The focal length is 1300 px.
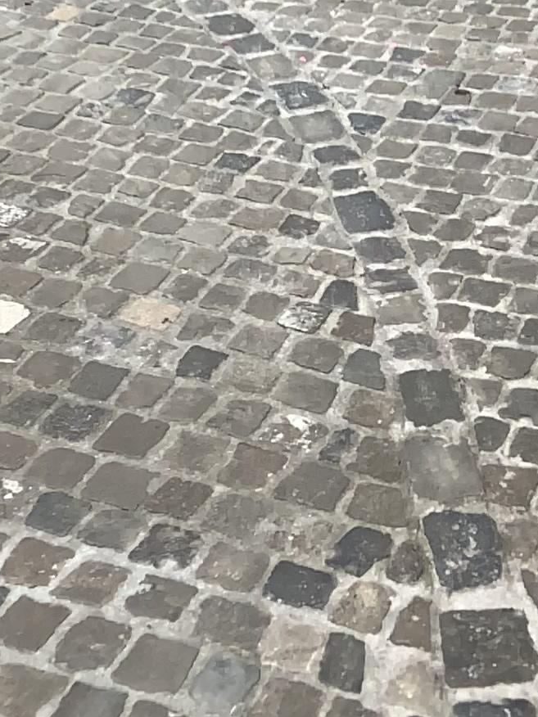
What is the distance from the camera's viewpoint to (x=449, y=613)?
75.0 inches

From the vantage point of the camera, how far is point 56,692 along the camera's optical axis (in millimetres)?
1842

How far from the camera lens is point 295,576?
199cm

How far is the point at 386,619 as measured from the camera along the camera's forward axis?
6.26ft

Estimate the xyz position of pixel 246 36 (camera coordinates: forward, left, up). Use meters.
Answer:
(3.68, 0.07, 0.92)

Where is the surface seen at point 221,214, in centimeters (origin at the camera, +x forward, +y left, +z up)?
(287, 11, 32)

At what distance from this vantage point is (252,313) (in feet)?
8.38

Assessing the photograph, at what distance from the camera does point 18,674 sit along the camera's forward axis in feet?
6.14

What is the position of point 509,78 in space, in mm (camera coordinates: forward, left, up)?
(3366, -637, 737)

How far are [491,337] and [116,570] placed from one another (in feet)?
2.75

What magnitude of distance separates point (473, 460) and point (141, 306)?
0.77 m

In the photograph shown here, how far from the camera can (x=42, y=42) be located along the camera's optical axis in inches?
144

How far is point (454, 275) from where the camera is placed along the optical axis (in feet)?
8.59

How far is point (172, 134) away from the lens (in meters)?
3.19
